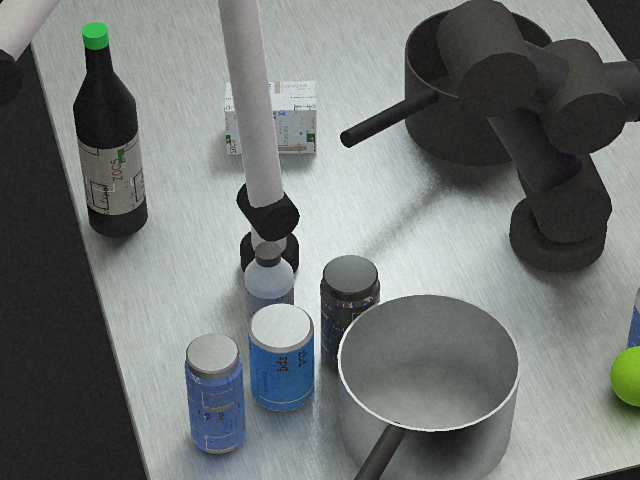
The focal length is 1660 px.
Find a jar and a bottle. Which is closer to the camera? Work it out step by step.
Jar: at (215, 393), depth ~ 178.2 cm
Bottle: at (109, 142), depth ~ 199.5 cm
Comparison: 178.2 < 199.5
Answer: jar
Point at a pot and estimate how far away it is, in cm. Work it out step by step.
Location: (427, 387)
Edge pixels: (339, 386), (517, 386)
Size in the image = 517 - 339 = 178 px
Physical size ~ 20.5 cm
Distance = focal length * physical size / size in the image = 1660 * 20.5 / 178 = 191.2 cm
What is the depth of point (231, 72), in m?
1.828
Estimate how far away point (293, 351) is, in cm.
183.1
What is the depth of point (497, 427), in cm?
178.3
